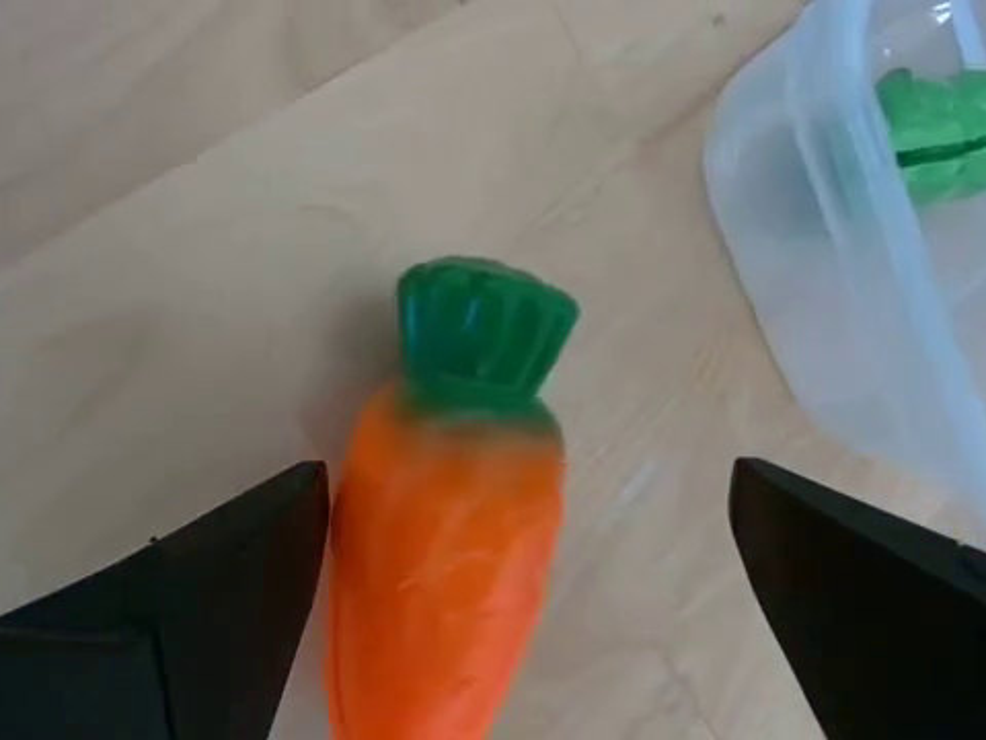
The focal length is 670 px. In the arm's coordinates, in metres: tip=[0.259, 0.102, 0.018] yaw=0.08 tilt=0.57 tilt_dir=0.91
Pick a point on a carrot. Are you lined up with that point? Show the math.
Carrot: at (452, 475)
Going straight down, the gripper lands at: (527, 485)
Offset right in the picture ≈ -0.015 m
Offset up in the picture ≈ 0.002 m
Picture right, in the arm's axes = (cos(yaw), sin(yaw)) = (cos(0.08), sin(0.08)) = (0.997, 0.080)
Picture up, in the arm's axes = (-sin(yaw), cos(yaw)) = (-0.080, 0.997)
Move = offset right × picture right + offset up × picture up = -0.015 × (0.997, 0.080) + 0.002 × (-0.080, 0.997) = (-0.015, 0.001) m
Target = tip + move = (0.259, 0.102) + (-0.015, 0.001) = (0.244, 0.103) m
Length of the move = √((-0.015)² + 0.001²) = 0.015 m
Lined up (within 0.02 m)? 0.015 < 0.02, so yes
